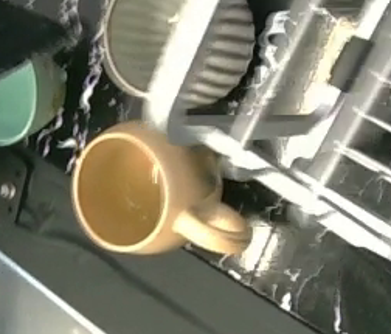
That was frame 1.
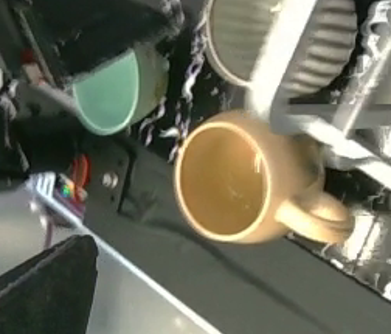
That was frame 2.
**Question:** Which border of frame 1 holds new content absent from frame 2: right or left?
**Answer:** right

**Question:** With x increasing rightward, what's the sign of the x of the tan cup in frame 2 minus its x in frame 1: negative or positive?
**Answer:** positive

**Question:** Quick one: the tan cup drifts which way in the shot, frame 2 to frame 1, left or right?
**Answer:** left

